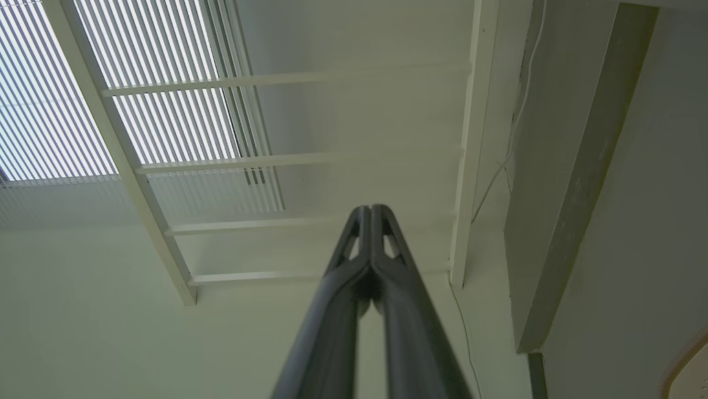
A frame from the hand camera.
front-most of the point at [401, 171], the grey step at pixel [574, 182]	the grey step at pixel [574, 182]
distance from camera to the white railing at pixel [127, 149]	83 cm
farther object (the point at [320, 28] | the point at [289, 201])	the point at [289, 201]
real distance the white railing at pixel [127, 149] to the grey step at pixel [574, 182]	104 cm
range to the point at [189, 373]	107 cm
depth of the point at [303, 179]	110 cm
